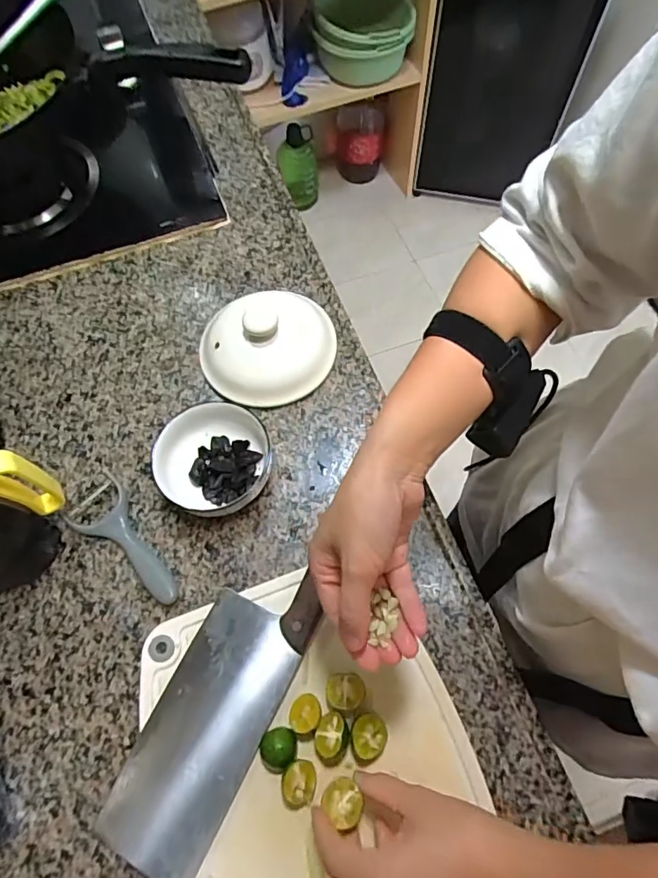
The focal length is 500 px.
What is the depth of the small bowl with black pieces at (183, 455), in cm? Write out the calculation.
Edges: (151, 459), (272, 459)
Real size ≈ 12.2 cm
Size in pixels = 272 - 151 = 121 px
Depth = focal length · real size / size in pixels = 500 · 12.2 / 121 = 50.4 cm
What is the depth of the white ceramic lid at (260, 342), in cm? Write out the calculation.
Edges: (199, 347), (337, 347)
Real size ≈ 15.5 cm
Size in pixels = 337 - 199 = 138 px
Depth = focal length · real size / size in pixels = 500 · 15.5 / 138 = 56.2 cm
